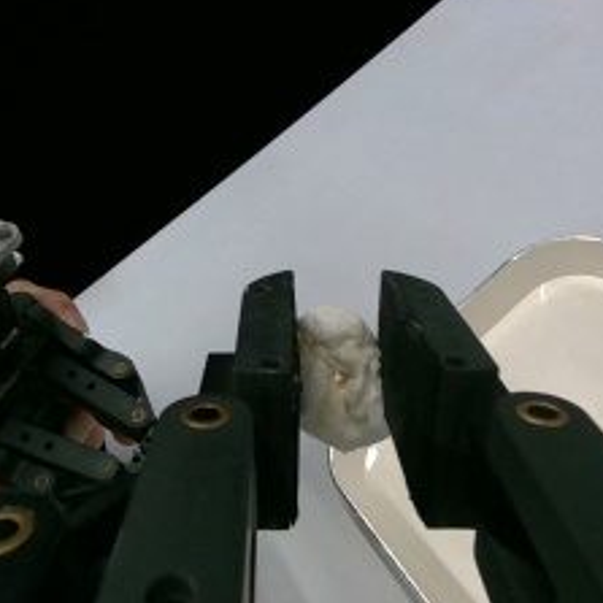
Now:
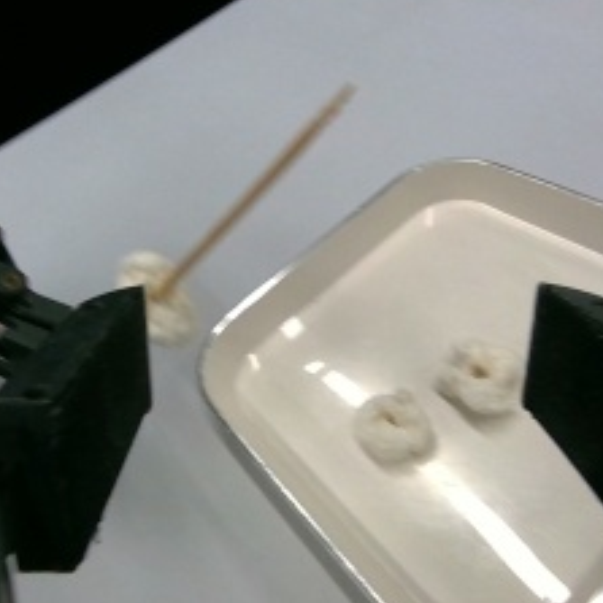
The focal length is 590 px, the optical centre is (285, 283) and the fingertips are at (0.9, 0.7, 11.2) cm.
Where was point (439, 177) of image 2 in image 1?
[552, 254]
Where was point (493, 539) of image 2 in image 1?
out of view
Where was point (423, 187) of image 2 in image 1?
[536, 265]
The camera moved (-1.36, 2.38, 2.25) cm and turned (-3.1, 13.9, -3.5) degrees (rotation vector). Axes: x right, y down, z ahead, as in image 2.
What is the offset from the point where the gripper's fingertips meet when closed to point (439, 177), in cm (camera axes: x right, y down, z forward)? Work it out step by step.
Match in image 1: (552, 254)
Lens distortion: small
Without the rotation = (552, 254) rotated by (3.1, -13.9, 3.5) degrees = (397, 236)
Shift in y = 236 − 177 = 59 px
Pixels from centre = 236 − 283 = -47 px
Depth = (focal length × move down − pixels from centre × move ahead) / shift = (590 × 2.38 − (-47) × 2.25) / 59 = (1404.2 − (-105.75)) / 59 = 1509.95 / 59 = 25.6 cm
Right of the camera = (x − centre x) × depth / focal length = (439 − 285) × 25.6 / 590 = 6.7 cm
Down from the camera = (y − centre y) × depth / focal length = (177 − 283) × 25.6 / 590 = -4.6 cm
Offset = (right, down, depth) − fingertips = (6.7, -4.6, 25.6) − (0.9, 0.7, 11.2) = (5.8, -5.3, 14.4) cm
Is that point where the fingertips would close? no
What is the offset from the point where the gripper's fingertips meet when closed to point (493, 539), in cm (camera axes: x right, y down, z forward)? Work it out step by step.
Match in image 1: out of view, so can't triangulate
Depth ≈ 16.2 cm
Right of the camera = (x − centre x) × depth / focal length = (493 − 285) × 16.2 / 590 = 5.7 cm
Down from the camera = (y − centre y) × depth / focal length = (539 − 283) × 16.2 / 590 = 7.0 cm
Offset = (right, down, depth) − fingertips = (5.7, 7.0, 16.2) − (0.9, 0.7, 11.2) = (4.8, 6.3, 5.0) cm
Is that point where the fingertips would close? no
